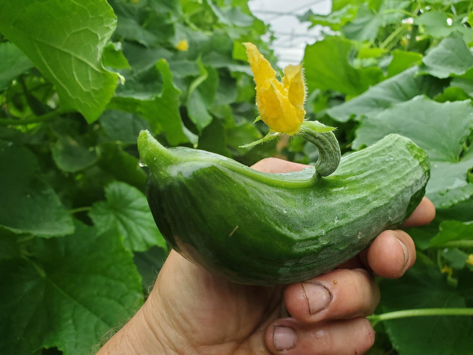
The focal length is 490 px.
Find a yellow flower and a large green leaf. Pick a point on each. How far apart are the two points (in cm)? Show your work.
Yellow flower: at (278, 93), depth ≈ 19.6 cm
Large green leaf: at (386, 95), depth ≈ 46.1 cm
Gap across the image ≈ 13.3 cm
Depth gap = 46.1 - 19.6 = 26.5 cm
Total distance = √(gap across the image² + depth gap²) = √(13.3² + 26.5²) = 29.7 cm
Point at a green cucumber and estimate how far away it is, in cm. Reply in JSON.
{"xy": [280, 205], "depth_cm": 22.0}
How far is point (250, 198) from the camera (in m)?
0.21
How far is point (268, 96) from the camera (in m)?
0.20
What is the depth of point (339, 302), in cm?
26.6
